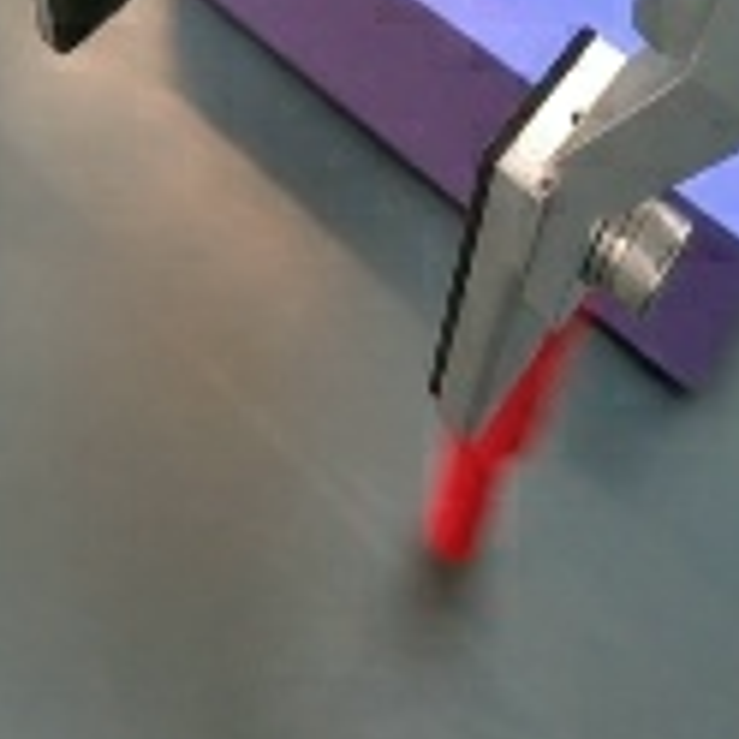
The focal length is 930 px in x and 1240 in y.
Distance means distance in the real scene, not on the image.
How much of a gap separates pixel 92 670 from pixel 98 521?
34 mm

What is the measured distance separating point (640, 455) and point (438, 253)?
7.9 cm

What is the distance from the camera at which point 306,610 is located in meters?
0.258

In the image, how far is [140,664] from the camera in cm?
24.5

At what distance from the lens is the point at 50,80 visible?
336 millimetres

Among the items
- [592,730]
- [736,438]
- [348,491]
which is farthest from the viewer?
[736,438]

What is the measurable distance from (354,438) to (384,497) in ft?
0.056

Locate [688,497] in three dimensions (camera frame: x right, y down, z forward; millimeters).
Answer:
(91, 28, 290)

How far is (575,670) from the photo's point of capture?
0.858ft

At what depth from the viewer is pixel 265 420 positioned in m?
0.283

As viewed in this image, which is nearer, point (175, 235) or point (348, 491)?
point (348, 491)

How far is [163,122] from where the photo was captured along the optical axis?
332mm

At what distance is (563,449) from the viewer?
292 mm

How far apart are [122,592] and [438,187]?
0.154 metres

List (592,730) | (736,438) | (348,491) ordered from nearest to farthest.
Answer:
(592,730)
(348,491)
(736,438)

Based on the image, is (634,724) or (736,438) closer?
(634,724)

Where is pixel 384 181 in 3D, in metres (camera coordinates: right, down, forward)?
(0.004, -0.049, 0.331)

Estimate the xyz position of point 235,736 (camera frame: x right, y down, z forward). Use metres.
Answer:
(-0.035, 0.072, 0.240)

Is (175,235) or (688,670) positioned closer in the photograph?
(688,670)

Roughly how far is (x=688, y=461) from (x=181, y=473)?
151 mm

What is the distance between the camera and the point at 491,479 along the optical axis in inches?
9.47

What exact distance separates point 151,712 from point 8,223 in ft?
0.459

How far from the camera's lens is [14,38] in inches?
13.51
